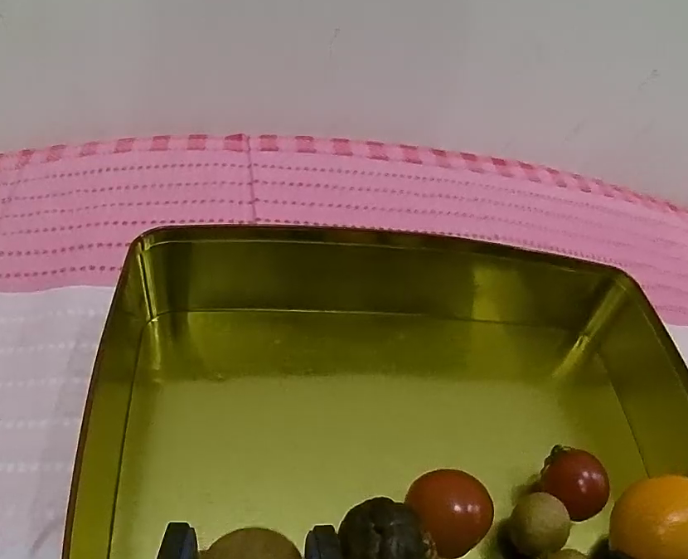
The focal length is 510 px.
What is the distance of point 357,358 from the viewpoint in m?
0.220

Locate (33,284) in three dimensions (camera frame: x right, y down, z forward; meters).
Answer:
(-0.155, -0.004, 0.224)

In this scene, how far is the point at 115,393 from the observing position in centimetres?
15.6

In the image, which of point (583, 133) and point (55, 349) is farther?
point (583, 133)

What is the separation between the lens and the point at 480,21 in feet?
1.073

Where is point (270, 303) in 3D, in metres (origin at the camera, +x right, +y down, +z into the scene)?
(-0.033, 0.010, 0.226)

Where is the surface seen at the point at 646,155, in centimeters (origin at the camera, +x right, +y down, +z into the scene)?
(28.2, -13.0, 40.4)

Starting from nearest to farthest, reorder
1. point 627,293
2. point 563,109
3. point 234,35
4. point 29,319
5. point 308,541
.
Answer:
point 308,541 < point 29,319 < point 627,293 < point 234,35 < point 563,109

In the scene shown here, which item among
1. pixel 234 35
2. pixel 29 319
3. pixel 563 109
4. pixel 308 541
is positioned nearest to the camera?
pixel 308 541

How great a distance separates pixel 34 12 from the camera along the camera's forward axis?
0.265 m

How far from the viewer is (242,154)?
336mm

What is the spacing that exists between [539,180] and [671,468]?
0.254m

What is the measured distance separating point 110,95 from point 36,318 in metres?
0.188

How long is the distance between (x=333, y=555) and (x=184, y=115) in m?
0.322

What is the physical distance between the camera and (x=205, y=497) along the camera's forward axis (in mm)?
160

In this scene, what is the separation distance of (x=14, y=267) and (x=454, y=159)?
310 millimetres

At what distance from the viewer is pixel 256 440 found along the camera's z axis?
182mm

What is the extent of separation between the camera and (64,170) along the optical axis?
11.93 inches

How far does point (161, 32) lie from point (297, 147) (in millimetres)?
124

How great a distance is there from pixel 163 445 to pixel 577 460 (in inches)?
6.22

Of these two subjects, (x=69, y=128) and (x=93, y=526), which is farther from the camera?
(x=69, y=128)

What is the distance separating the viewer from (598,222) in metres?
0.363

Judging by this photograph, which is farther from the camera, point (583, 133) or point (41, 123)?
point (583, 133)
